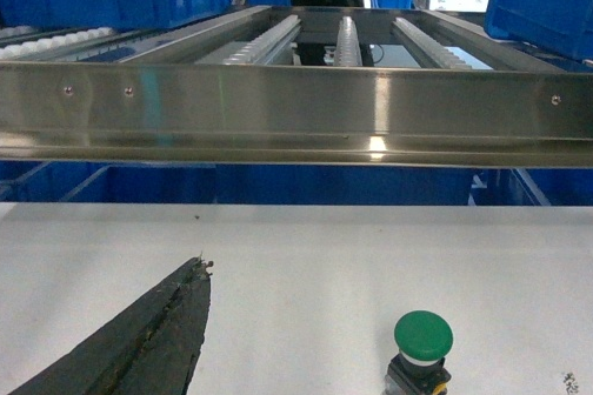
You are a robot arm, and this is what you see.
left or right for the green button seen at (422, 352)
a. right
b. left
a.
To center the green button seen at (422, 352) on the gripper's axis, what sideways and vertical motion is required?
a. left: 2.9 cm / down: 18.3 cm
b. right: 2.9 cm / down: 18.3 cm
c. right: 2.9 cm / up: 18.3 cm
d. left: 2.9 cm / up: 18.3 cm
b.
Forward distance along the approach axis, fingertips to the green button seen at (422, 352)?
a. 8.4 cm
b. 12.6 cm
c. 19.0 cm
b.
